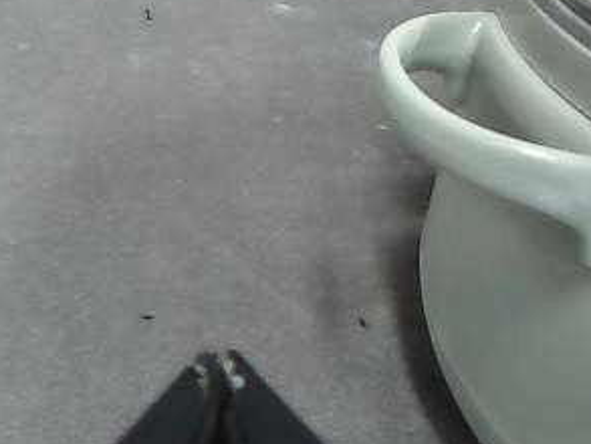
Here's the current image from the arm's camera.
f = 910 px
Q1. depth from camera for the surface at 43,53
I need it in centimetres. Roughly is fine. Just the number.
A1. 46

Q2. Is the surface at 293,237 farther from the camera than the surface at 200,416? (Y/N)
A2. Y

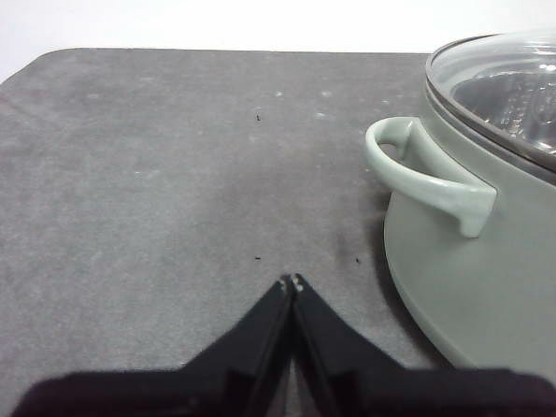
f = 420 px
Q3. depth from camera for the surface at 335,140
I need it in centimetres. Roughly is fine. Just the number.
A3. 47

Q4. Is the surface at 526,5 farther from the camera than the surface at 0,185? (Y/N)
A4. Y

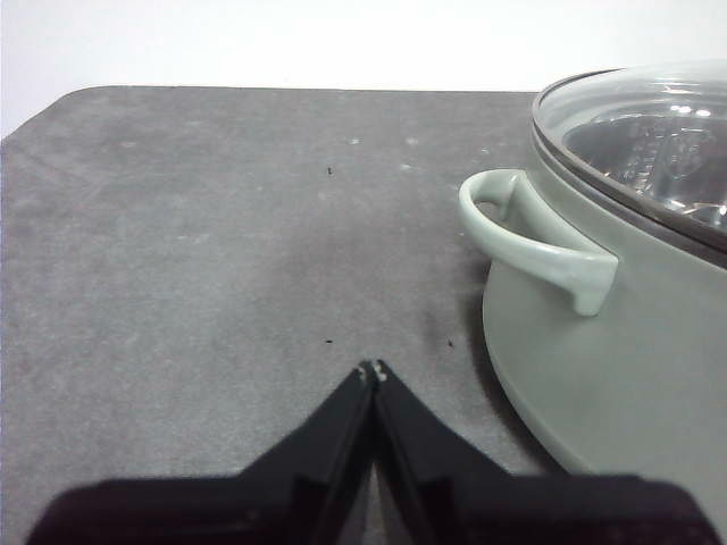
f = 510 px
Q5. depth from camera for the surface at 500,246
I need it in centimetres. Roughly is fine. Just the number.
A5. 17

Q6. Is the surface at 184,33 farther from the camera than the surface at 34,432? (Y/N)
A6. Y

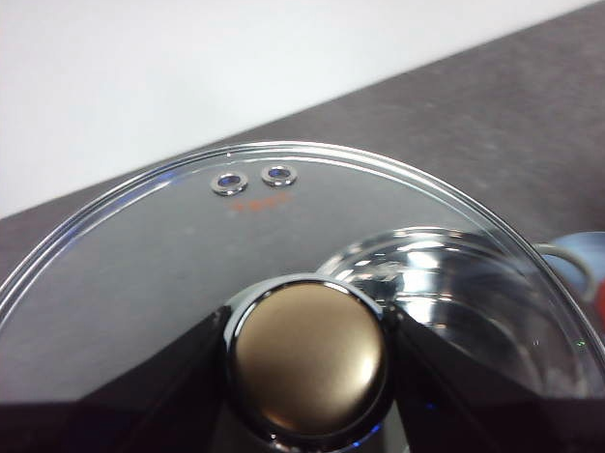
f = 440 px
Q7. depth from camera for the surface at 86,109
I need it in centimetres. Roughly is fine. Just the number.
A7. 71

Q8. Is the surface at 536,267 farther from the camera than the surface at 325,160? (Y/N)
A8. N

